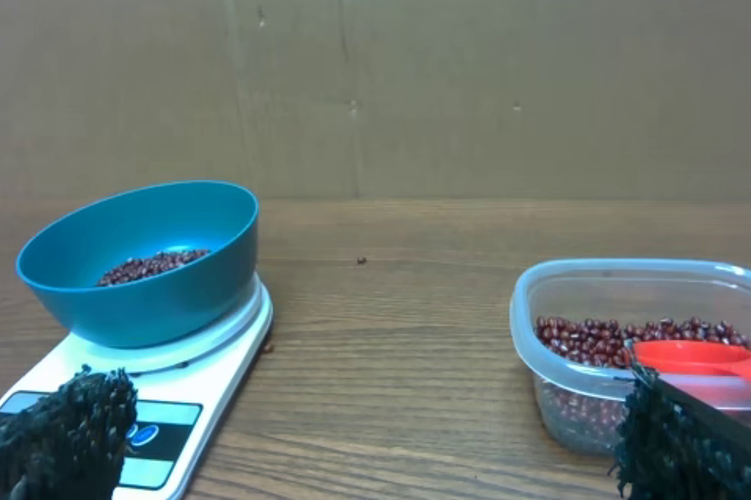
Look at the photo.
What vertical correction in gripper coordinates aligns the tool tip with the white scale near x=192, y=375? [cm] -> The gripper should go 16.8 centimeters down.
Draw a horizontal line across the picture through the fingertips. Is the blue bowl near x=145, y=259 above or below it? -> The blue bowl near x=145, y=259 appears above the fingertips in the picture.
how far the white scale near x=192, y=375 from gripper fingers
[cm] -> About 28.6 centimeters straight-line.
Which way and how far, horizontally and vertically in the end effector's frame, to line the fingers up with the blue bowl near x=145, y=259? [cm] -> Shift 20.6 centimeters left and 14.4 centimeters down.
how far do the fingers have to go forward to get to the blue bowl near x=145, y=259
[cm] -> 30.7 centimeters forward.
